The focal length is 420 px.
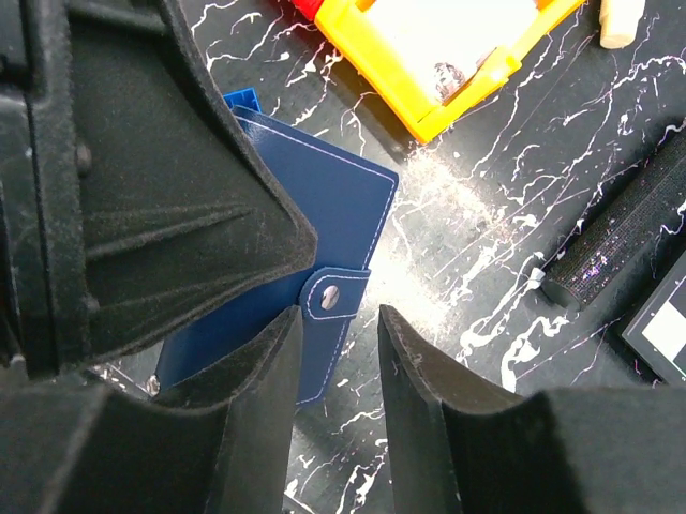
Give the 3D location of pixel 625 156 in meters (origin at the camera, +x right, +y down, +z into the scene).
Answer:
(0.248, -0.092, 0.366)

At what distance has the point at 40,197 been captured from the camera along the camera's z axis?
0.06 metres

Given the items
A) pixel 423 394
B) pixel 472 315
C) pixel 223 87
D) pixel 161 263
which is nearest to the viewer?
pixel 423 394

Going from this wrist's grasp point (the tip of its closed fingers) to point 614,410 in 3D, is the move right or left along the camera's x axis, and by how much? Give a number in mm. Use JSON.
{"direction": "right", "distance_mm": 23}

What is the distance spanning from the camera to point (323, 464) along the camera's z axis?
0.32 meters

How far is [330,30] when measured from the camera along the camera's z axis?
29.3 cm

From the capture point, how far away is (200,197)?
99mm

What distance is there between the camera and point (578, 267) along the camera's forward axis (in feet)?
1.05

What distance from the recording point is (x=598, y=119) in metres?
0.36

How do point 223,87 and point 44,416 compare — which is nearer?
point 44,416

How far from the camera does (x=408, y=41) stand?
0.32 metres

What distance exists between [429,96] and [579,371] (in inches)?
10.11

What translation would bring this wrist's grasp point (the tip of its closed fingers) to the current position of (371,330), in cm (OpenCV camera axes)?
(2.3, 3.4, 17.7)

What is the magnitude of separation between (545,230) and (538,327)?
0.08 m

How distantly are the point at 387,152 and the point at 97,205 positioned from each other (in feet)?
0.90

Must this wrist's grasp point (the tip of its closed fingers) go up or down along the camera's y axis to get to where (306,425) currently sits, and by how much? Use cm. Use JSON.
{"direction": "down", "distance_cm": 10.4}

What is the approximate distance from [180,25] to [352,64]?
11.21 inches

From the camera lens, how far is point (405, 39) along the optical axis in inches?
12.57

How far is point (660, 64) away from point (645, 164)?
0.304ft

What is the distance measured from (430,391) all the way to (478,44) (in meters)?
0.33

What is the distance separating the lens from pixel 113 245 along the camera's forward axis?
80mm

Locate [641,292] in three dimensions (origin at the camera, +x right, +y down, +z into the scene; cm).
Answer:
(26.1, 2.8, 36.4)

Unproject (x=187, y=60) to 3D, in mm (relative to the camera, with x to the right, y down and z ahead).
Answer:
(-29, -37, 76)

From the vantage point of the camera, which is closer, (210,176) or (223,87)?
(210,176)

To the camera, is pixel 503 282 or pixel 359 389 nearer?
pixel 359 389

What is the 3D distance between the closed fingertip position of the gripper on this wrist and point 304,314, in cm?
1.2

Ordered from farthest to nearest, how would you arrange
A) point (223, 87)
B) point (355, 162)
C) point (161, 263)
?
1. point (223, 87)
2. point (355, 162)
3. point (161, 263)
